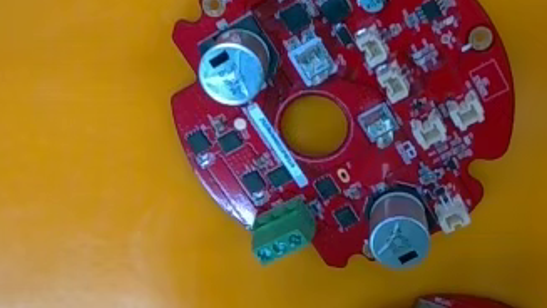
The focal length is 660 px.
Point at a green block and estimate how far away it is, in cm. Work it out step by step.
Pixel: (290, 226)
Opposite edges: (253, 245), (313, 215)
Apparent span = √((313 − 253)² + (245 − 215)²) = 67 px
Physical span ≈ 1.9 cm
Distance = focal length × physical span ÷ apparent span = 660 × 1.9 ÷ 67 = 18.7 cm
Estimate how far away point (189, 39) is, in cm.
17.4
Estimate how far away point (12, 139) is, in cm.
18.4
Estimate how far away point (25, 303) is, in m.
0.199
